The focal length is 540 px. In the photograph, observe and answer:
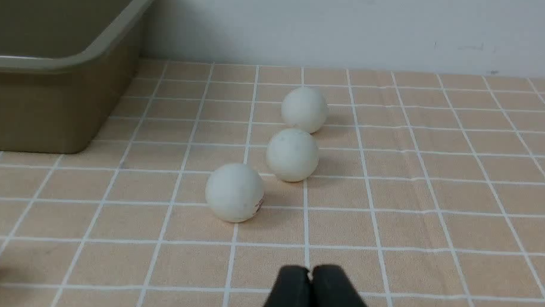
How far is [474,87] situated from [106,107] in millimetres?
363

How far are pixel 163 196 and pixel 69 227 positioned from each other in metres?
0.066

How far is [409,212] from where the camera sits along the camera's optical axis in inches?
15.11

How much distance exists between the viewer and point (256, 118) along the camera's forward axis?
492 millimetres

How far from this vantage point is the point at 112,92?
0.472 metres

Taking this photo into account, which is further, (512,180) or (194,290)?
(512,180)

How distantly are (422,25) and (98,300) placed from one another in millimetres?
416

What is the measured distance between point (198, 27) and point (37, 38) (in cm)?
16.4

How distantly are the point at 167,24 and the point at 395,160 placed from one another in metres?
0.291

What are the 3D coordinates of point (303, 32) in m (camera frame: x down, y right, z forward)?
(-0.128, 0.033, 0.573)

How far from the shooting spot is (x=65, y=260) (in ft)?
1.114

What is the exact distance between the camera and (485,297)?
31.9cm

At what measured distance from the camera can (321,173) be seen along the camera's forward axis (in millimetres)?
422

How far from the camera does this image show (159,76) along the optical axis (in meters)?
0.559

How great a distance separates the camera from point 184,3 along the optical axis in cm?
56.6

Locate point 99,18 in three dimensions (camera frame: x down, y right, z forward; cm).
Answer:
(-13.6, -17.5, 55.7)

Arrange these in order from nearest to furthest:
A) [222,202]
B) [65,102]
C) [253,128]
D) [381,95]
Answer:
[222,202] < [65,102] < [253,128] < [381,95]

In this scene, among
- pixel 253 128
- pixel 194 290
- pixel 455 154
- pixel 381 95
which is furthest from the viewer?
pixel 381 95

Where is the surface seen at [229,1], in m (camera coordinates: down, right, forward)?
(-0.156, -0.044, 0.562)

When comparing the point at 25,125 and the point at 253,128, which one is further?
the point at 253,128

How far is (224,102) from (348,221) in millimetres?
196

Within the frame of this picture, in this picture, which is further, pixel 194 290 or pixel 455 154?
pixel 455 154

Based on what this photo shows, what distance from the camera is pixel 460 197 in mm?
400
